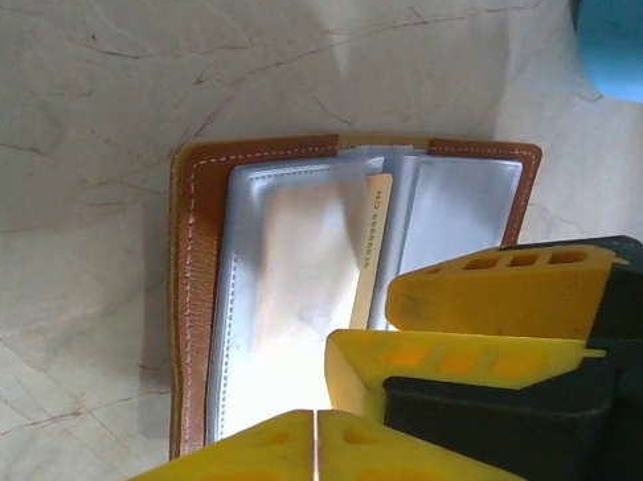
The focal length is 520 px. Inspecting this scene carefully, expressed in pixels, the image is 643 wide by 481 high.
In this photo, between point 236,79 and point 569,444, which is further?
point 236,79

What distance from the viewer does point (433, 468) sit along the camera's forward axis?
69 mm

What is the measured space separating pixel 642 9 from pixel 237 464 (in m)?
0.20

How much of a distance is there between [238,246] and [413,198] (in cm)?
6.3

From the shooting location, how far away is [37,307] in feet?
0.38

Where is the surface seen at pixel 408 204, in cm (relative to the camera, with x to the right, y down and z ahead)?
(2.8, -1.2, 17.0)

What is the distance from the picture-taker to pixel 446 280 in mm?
152

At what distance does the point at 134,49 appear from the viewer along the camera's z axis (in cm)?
11.1

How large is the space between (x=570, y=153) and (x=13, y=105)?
0.742 ft

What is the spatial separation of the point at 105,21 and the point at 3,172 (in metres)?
0.04

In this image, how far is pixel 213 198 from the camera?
0.13 metres

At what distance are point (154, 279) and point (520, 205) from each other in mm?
151

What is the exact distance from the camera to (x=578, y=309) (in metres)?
0.14

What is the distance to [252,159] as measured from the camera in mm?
132

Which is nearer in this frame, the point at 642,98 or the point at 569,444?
the point at 569,444

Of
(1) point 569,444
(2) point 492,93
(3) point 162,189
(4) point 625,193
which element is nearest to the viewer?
(1) point 569,444

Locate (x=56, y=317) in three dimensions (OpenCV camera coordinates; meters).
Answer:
(-0.062, 0.018, 0.120)

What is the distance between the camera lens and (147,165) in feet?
0.40

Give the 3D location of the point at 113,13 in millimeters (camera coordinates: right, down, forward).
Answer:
(-43, -47, 106)

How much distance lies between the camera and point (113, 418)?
13.8 cm

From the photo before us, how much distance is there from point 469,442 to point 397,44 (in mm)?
115

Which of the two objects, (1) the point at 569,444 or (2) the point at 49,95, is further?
(2) the point at 49,95

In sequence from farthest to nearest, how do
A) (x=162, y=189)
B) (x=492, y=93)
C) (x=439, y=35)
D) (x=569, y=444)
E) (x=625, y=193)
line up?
1. (x=625, y=193)
2. (x=492, y=93)
3. (x=439, y=35)
4. (x=162, y=189)
5. (x=569, y=444)
